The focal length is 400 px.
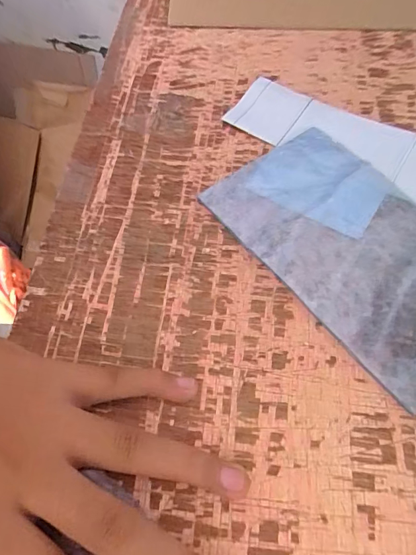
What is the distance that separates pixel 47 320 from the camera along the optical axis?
21.5cm

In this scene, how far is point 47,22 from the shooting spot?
41.59 inches

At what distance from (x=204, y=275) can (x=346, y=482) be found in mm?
124

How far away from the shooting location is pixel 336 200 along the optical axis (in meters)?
0.255

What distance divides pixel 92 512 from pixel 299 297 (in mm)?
142

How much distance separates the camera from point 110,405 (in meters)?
0.186

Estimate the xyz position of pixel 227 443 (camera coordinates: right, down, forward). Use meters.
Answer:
(0.009, 0.077, 0.183)

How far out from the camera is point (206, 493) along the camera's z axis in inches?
6.73

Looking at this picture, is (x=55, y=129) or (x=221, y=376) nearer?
(x=221, y=376)

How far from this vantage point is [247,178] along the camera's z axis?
0.267 metres

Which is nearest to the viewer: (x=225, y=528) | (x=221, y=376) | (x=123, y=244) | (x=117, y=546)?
(x=117, y=546)

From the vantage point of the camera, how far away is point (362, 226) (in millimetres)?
246

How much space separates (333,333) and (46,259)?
0.167 m

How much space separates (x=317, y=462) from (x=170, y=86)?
283 millimetres

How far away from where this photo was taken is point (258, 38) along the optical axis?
1.161 feet

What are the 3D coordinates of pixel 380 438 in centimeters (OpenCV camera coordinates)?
(8.0, 7.5, 18.5)

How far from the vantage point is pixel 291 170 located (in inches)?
10.53

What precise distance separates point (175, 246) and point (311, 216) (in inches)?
3.35

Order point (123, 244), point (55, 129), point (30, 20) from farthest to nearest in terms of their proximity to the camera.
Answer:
point (55, 129), point (30, 20), point (123, 244)

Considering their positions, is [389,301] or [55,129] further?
[55,129]

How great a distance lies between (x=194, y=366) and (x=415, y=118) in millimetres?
252

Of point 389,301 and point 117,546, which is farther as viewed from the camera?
point 389,301

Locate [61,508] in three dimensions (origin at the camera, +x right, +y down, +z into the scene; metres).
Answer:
(-0.055, 0.087, 0.146)
